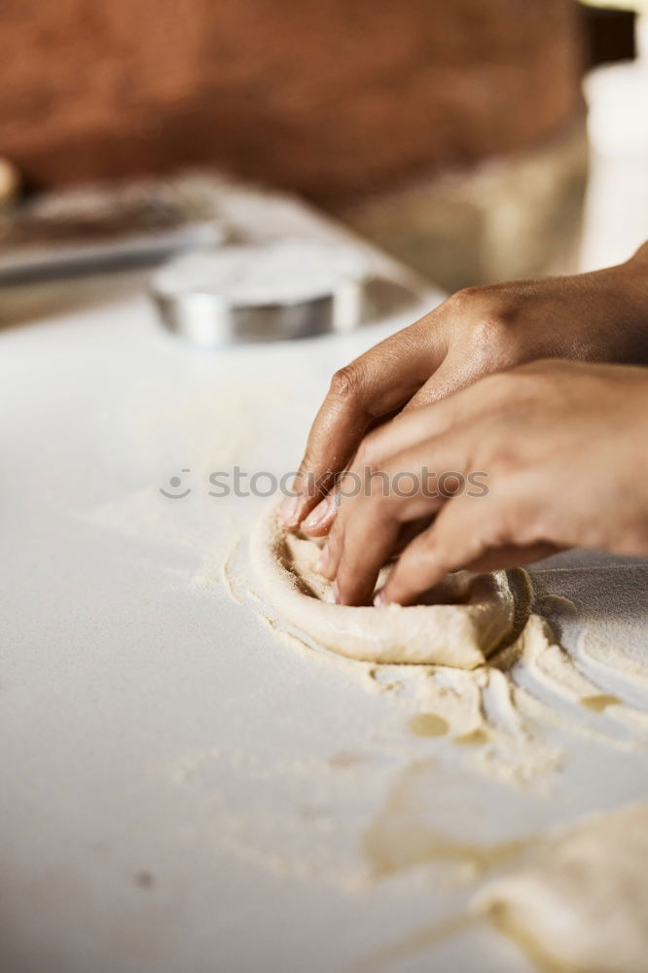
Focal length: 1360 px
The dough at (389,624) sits 63.8 centimeters from the camera.
